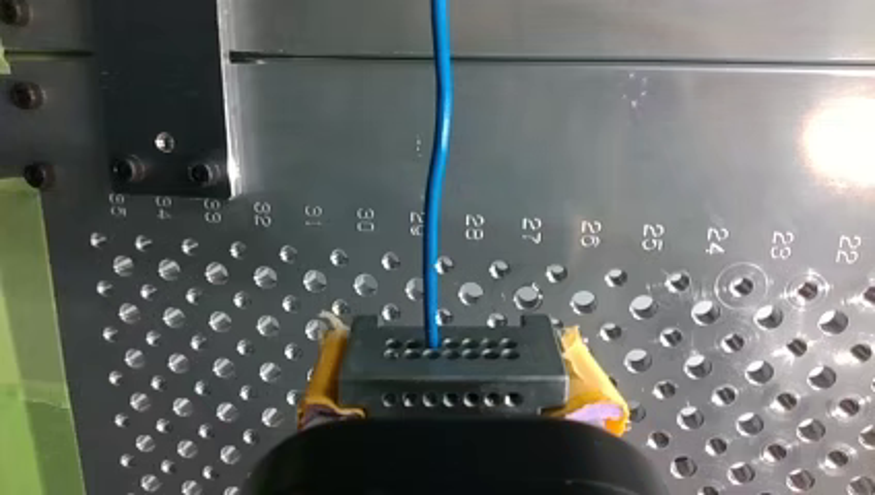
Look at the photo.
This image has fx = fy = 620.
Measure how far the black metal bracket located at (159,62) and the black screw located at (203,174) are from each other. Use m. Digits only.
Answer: 0.041
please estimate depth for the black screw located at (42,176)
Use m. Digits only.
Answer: 0.242
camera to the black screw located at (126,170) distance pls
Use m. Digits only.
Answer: 0.231
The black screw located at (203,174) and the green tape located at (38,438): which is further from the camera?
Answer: green tape
